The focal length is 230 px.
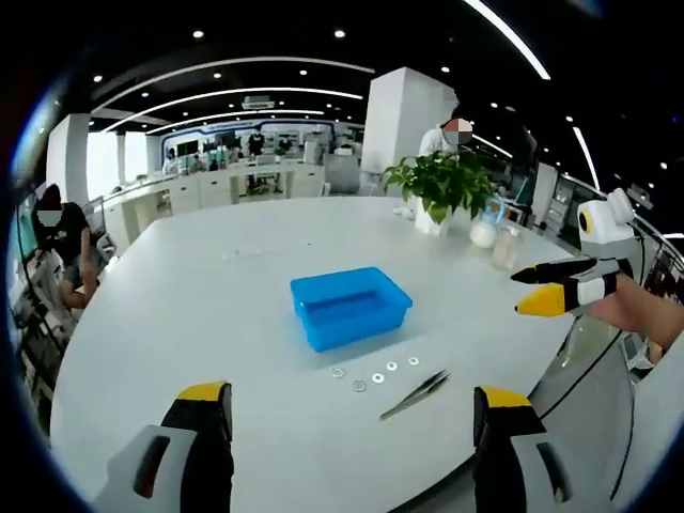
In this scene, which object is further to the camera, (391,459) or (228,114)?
(228,114)

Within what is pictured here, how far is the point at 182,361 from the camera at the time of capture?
0.819 feet

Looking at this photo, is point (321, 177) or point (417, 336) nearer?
point (417, 336)

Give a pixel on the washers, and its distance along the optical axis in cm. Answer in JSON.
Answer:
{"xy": [376, 376], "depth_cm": 28.6}

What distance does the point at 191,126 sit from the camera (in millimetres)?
3466

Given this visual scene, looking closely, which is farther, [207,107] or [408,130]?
[207,107]

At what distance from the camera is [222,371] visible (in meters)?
0.26

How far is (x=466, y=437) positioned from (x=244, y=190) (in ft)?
15.00

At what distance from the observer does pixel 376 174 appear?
9.019 ft

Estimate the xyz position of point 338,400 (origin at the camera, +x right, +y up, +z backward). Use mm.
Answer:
(-20, -155, -250)

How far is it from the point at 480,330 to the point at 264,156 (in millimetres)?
4496

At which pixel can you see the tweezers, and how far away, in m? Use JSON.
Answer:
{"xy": [416, 394], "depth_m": 0.262}

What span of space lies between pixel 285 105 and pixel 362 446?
19.441 feet

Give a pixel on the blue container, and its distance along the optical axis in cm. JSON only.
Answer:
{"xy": [358, 326], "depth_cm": 32.0}

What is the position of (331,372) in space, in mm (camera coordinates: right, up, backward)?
(-31, -132, -287)

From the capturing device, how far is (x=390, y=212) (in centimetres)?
98.3

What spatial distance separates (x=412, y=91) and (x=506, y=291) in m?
2.97

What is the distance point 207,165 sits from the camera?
375.3 centimetres

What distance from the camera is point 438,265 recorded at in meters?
0.59

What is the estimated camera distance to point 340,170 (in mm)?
2450
